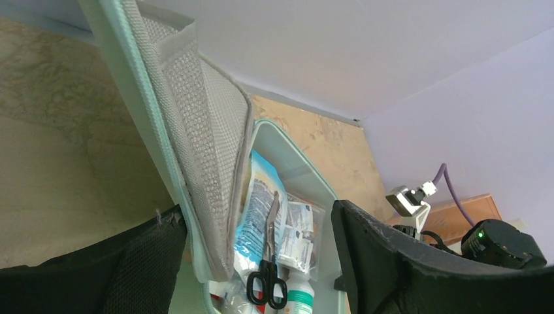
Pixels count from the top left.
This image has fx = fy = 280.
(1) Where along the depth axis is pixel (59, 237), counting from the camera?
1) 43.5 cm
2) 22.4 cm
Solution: 2)
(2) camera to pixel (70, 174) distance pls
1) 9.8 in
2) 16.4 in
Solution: 1)
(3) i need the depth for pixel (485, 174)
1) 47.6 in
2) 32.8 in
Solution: 2)
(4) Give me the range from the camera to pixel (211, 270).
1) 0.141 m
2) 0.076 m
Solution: 1)
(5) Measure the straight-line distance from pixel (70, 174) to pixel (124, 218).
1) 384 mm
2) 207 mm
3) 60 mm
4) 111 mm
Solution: 3)
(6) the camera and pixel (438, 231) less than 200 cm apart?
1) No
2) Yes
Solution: 2)
